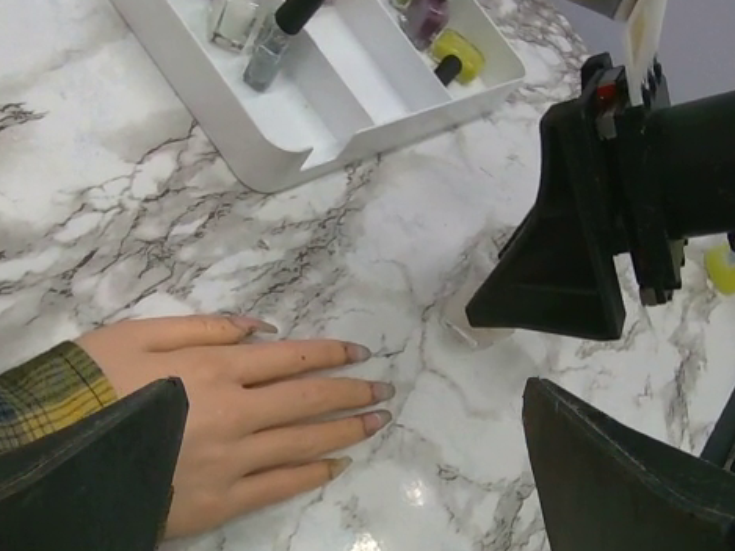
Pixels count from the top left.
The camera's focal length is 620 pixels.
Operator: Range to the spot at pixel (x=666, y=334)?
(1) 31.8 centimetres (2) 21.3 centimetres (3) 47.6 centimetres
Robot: 3
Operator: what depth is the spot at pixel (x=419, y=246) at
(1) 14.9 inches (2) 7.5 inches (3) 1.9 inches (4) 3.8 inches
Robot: 1
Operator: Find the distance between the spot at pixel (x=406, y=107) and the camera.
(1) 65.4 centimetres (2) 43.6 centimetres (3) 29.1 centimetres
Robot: 2
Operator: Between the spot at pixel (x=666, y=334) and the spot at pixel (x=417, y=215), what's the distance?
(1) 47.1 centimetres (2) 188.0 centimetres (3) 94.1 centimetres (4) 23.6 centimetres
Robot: 4
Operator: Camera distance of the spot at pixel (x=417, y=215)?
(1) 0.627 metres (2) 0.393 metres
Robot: 2
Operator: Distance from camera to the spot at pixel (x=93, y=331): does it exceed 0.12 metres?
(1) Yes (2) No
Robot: 1
